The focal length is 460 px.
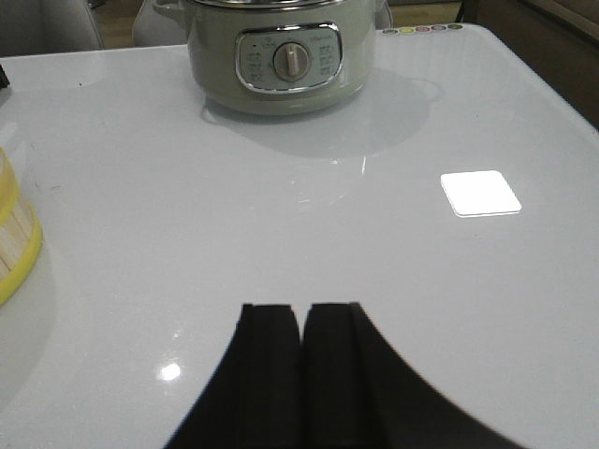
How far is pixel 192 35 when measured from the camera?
557 millimetres

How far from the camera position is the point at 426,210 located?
444 millimetres

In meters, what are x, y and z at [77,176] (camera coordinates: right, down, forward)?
(-0.245, -0.042, 0.519)

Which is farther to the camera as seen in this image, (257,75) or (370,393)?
(257,75)

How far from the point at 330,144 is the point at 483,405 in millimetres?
327

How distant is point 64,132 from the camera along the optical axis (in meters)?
0.60

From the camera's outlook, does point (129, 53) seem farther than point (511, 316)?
Yes

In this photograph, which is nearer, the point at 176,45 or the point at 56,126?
the point at 56,126

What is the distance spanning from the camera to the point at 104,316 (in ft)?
1.21

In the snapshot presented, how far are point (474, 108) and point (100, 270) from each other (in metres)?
0.48

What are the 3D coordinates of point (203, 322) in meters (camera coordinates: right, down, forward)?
(-0.072, 0.084, 0.358)

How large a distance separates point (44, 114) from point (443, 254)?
0.55 metres

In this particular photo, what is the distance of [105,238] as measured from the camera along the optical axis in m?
0.44

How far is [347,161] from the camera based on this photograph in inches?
20.19

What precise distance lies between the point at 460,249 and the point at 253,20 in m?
0.32

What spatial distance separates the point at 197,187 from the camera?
490 millimetres

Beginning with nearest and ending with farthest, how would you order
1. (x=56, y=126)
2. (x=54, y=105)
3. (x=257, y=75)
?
(x=257, y=75), (x=56, y=126), (x=54, y=105)

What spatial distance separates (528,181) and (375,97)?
0.781 ft

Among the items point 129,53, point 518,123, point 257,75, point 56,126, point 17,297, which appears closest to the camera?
point 17,297

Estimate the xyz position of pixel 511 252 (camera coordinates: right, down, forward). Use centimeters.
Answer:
(18.6, 3.3, 40.1)

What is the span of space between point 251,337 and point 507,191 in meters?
0.43

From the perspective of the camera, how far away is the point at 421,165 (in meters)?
0.50

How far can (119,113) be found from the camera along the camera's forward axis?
627 mm
